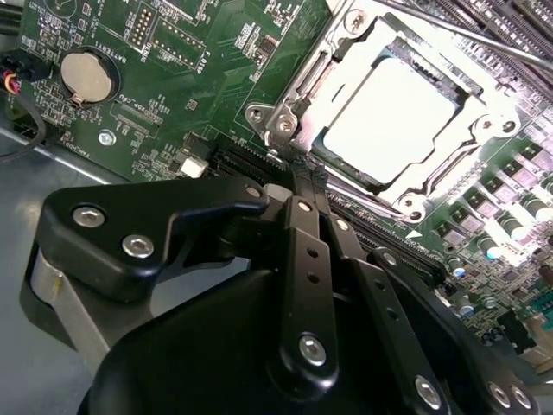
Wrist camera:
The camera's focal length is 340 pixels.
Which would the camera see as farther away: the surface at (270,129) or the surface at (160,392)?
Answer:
The surface at (270,129)
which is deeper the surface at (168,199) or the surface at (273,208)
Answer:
The surface at (273,208)
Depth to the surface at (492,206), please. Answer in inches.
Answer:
Roughly 6.3 inches
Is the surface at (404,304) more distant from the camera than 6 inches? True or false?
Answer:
False
